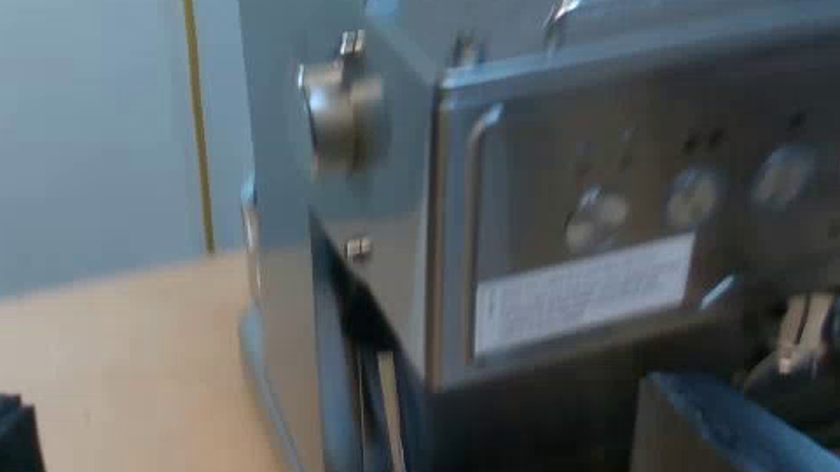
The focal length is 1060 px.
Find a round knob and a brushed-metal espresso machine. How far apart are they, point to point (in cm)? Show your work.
Round knob: at (783, 175), depth: about 30.9 cm
Brushed-metal espresso machine: at (550, 14), depth: about 28.7 cm
Difference across the image: about 8.4 cm
Depth difference = 30.9 - 28.7 = 2.2 cm
Distance = sqrt(difference across the image^2 + depth difference^2) = sqrt(8.4^2 + 2.2^2) = 8.7 cm
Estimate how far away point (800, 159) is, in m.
0.308
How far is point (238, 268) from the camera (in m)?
0.756
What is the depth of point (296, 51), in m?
0.393
